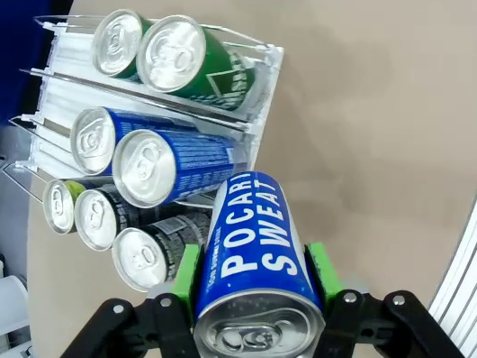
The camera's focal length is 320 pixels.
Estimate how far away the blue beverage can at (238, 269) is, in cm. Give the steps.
Physical size ≈ 4.2 cm
Edges: (201, 271), (306, 266)
Size in the image = √((306 − 201)² + (271 − 266)²) = 105 px
Distance = focal length × physical size ÷ size in the image = 320 × 4.2 ÷ 105 = 12.8 cm
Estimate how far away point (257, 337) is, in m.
0.10
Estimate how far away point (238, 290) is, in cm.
10.1
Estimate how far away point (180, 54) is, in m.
0.19
